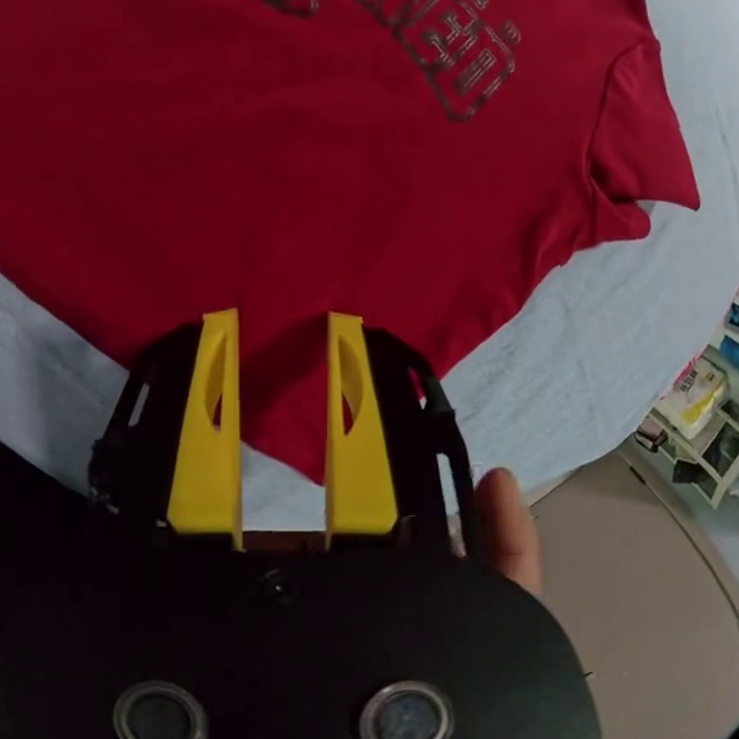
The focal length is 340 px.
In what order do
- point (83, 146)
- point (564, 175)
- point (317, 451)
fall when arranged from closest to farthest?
point (83, 146)
point (564, 175)
point (317, 451)

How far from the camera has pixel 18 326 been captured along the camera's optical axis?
0.654 ft

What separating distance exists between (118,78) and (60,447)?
15.22 inches

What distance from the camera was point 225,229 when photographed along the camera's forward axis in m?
0.211

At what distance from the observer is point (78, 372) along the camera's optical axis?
0.785ft

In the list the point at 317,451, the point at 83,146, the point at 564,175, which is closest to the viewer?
the point at 83,146

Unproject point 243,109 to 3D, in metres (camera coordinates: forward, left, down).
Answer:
(0.174, 0.076, -0.171)

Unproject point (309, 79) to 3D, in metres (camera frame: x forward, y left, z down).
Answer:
(0.174, 0.030, -0.191)

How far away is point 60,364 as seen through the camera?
23.0 centimetres

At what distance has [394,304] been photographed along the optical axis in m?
0.266

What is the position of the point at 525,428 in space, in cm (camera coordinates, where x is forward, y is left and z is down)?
(38.8, -18.5, 7.0)

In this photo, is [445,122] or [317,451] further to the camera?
[317,451]

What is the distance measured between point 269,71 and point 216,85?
0.121ft

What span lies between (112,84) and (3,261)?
0.589 ft

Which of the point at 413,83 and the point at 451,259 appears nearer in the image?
the point at 413,83

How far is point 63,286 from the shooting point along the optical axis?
0.196 metres

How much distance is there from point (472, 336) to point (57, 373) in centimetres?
38.7

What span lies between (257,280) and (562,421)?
389mm

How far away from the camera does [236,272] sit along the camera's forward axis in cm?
22.8

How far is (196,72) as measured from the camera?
151mm

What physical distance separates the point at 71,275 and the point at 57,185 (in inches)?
2.92

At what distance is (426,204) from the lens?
23.3 centimetres
